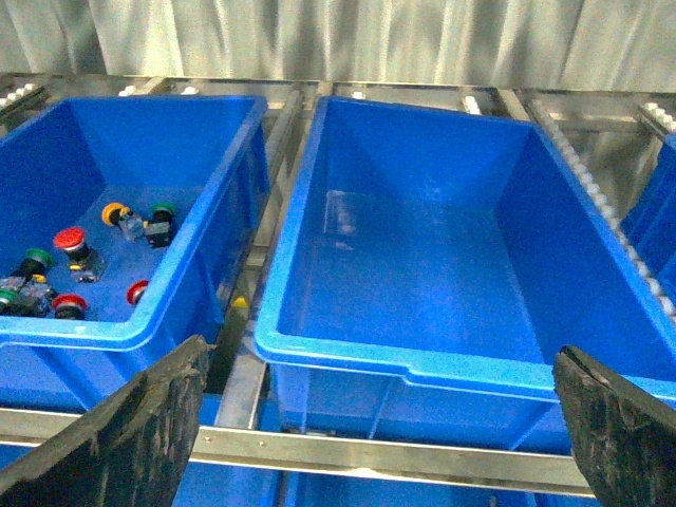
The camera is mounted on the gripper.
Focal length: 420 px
[request] How much do I need to move up or down, in my own frame, to center the gripper on the box at (423, 364)? Measure in m.
[reply] down by 0.146 m
[request] Compared with the jaws, is the smaller bin at (128, 333) on the left or the right?
[reply] left
[request] What's the approach distance from the fingertips to the smaller bin at (128, 333)? Measure in m.
[reply] around 0.162 m
[request] how far is the box at (423, 364) off the gripper centerline, left or right? Measure in m.
[reply] right by 0.052 m
[request] Estimate the distance from the camera to the box at (423, 364). Measure in m.
[reply] around 0.301 m
